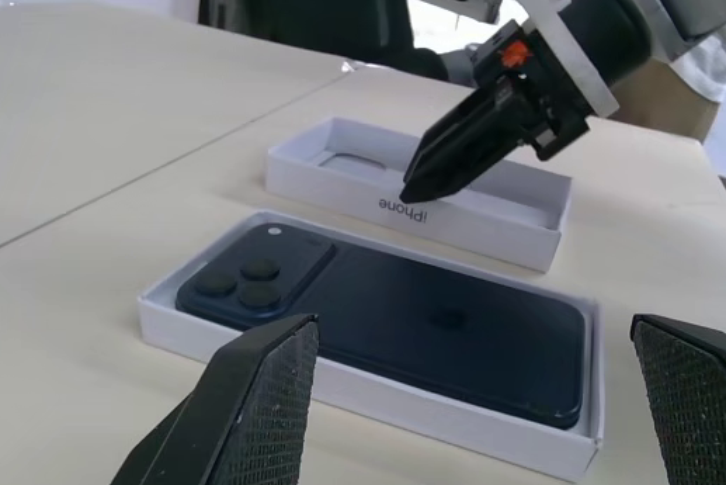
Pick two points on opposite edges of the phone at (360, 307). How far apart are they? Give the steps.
True size ~ 16.1 cm
Edge pixels: (208, 264), (587, 372)
Size in the image = sqrt((587 - 208)**2 + (372 - 264)**2) = 394 px
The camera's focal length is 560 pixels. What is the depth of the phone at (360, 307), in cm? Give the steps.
Depth = focal length * true size / size in the image = 560 * 16.1 / 394 = 22.9 cm
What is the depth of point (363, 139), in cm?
39.4
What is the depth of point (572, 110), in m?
0.256
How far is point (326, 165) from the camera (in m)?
0.385
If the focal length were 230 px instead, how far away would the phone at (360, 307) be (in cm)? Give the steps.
Depth = focal length * true size / size in the image = 230 * 16.1 / 394 = 9.4 cm
